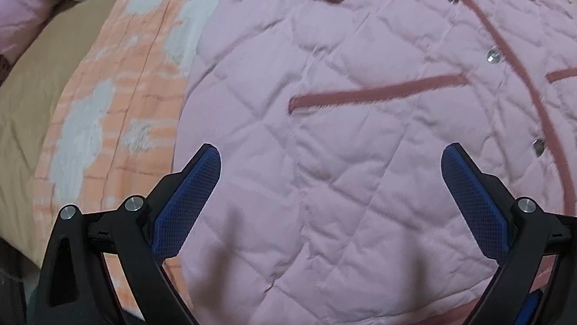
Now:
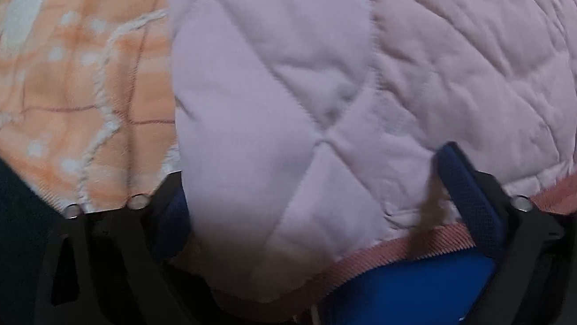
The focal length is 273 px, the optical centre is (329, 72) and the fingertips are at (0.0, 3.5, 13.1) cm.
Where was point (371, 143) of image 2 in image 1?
[306, 287]
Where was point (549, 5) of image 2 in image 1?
[481, 141]
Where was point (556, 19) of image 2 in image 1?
[494, 148]
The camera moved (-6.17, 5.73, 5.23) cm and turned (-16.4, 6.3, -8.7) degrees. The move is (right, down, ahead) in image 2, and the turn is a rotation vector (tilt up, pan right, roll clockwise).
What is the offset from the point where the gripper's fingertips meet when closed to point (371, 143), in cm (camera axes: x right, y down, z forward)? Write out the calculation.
Same point in image 1: (306, 287)
Lens distortion: too large to triangulate
Depth: about 9.8 cm
Right of the camera = (x - centre x) * depth / focal length = (371 - 329) * 9.8 / 273 = 1.5 cm
Down from the camera = (y - centre y) * depth / focal length = (143 - 72) * 9.8 / 273 = 2.5 cm
Offset = (right, down, depth) - fingertips = (1.5, 2.5, 9.8) - (0.0, 3.5, 13.1) = (1.5, -1.0, -3.3) cm
Between the fingers? maybe
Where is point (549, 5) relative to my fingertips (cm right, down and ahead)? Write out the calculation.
Same point in image 1: (481, 141)
Lens distortion: too large to triangulate
Depth: about 13.7 cm
Right of the camera: about 15.1 cm
Down from the camera: about -4.6 cm
Offset = (right, down, depth) - fingertips = (15.1, -4.6, 13.7) - (0.0, 3.5, 13.1) = (15.1, -8.1, 0.6) cm
Between the fingers? no
